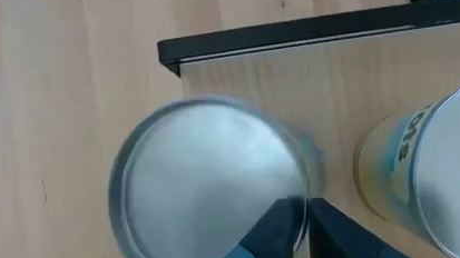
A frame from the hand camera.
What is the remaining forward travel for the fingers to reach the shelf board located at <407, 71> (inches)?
4.8 inches.
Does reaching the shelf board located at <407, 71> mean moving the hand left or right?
Right.
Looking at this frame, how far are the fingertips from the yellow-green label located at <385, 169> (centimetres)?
6.3 centimetres.
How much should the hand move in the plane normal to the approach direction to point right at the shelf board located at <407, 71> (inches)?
3.0 inches to the right and 1.1 inches up.
